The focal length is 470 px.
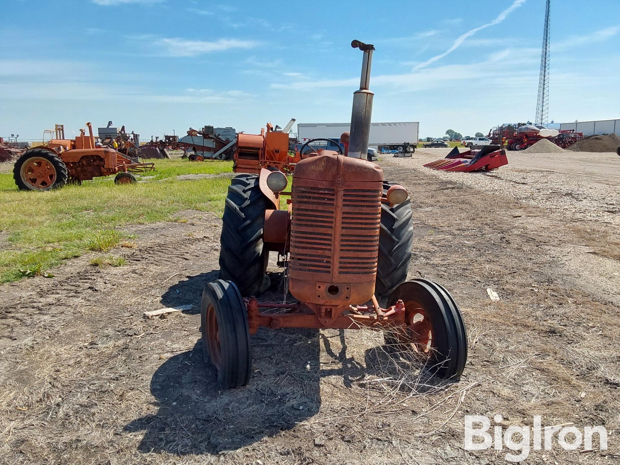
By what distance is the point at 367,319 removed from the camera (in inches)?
135

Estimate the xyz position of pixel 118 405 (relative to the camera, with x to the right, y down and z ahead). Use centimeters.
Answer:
(-124, 111, 301)

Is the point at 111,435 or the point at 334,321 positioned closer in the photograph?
the point at 111,435

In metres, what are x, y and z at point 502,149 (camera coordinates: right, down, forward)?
(7.94, -3.43, 19.16)

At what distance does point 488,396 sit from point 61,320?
3.70 meters

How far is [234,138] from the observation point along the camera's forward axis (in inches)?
1451

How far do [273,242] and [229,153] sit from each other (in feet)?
104

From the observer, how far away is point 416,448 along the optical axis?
265 centimetres

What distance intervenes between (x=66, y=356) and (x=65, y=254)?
2984mm

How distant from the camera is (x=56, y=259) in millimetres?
6055

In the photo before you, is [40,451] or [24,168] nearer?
[40,451]

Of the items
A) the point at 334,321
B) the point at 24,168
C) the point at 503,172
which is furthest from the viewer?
the point at 503,172

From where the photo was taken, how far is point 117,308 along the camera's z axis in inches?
183

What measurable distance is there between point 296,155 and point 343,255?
4709 millimetres

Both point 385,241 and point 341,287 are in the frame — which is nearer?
point 341,287

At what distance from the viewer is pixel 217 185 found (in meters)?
15.0

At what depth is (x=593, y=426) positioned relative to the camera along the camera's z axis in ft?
9.29

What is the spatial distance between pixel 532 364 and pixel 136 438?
2880mm

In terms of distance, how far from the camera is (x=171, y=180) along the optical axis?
55.8ft

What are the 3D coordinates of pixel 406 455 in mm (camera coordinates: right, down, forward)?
(535, 1238, 2584)

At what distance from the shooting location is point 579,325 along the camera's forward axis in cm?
427

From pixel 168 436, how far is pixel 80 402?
29.3 inches

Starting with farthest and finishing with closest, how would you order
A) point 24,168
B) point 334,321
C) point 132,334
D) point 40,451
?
1. point 24,168
2. point 132,334
3. point 334,321
4. point 40,451
